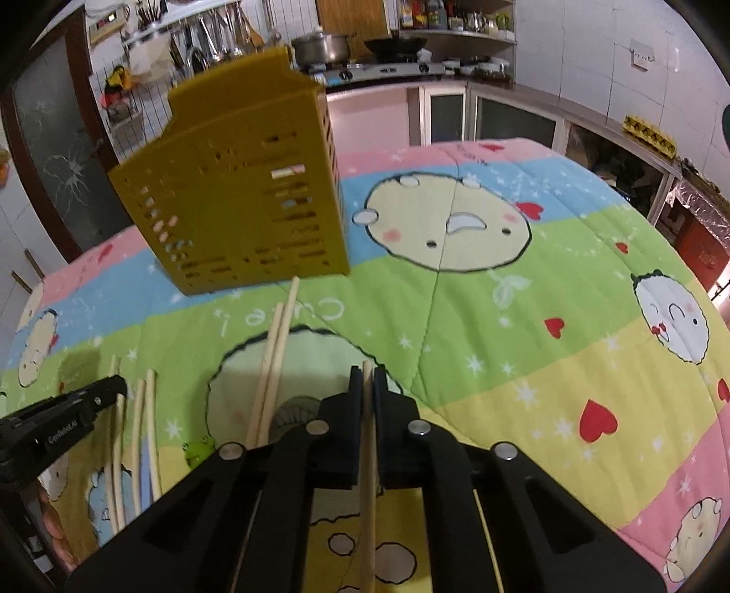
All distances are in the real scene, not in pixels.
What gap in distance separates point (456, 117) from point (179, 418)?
1.560m

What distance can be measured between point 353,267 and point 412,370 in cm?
9.0

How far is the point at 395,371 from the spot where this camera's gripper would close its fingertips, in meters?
0.024

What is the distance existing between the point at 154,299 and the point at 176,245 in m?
0.078

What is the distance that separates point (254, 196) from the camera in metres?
0.152

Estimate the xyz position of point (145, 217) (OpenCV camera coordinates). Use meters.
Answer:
(-0.156, -0.058, 0.147)

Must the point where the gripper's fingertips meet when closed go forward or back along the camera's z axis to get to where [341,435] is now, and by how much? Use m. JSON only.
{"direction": "back", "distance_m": 0.057}

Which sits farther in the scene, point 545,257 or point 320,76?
point 320,76

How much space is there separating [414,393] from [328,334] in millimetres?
62

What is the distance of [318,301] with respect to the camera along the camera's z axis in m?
0.187

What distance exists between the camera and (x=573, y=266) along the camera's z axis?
0.170 meters

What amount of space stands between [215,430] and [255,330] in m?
0.071

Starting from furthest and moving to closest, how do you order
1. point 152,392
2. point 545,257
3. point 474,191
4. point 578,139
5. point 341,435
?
point 578,139 → point 474,191 → point 545,257 → point 152,392 → point 341,435

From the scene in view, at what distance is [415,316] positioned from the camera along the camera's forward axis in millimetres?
168

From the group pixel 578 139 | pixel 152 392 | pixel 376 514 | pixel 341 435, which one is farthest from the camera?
pixel 578 139

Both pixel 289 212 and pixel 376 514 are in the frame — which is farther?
pixel 289 212

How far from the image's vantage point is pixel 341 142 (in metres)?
1.045

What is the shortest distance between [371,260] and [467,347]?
0.095 metres

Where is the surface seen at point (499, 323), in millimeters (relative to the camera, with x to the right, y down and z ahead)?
(79, 14, 154)

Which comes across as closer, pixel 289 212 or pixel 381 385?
pixel 381 385

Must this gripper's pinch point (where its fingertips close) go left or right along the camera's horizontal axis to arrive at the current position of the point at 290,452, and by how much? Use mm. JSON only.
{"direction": "left", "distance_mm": 20}

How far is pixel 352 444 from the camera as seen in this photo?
7.0cm

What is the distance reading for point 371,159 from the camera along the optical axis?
302mm

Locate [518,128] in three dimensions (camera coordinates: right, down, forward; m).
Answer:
(0.713, -0.798, 0.988)

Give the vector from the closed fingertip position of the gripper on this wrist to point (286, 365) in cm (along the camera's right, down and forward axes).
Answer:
(-4.7, 0.1, 2.7)

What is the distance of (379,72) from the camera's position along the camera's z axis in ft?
2.944

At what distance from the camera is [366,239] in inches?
8.73
